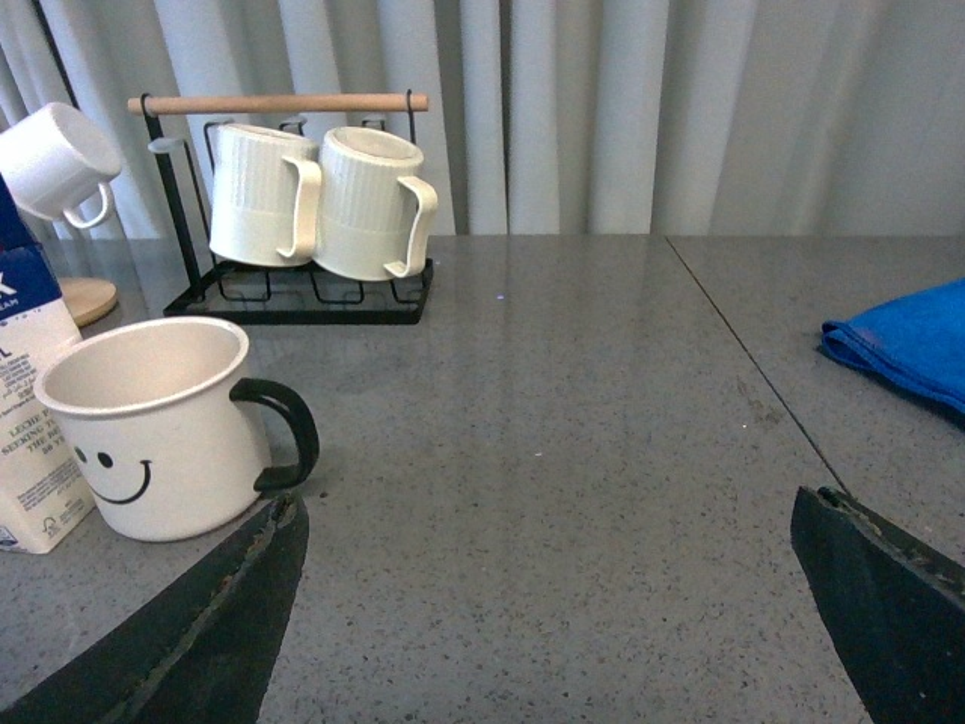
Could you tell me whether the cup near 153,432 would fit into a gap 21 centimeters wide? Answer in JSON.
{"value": true}

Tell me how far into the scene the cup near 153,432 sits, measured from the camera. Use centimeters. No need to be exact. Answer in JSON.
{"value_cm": 26}

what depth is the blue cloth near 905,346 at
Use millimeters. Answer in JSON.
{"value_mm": 426}

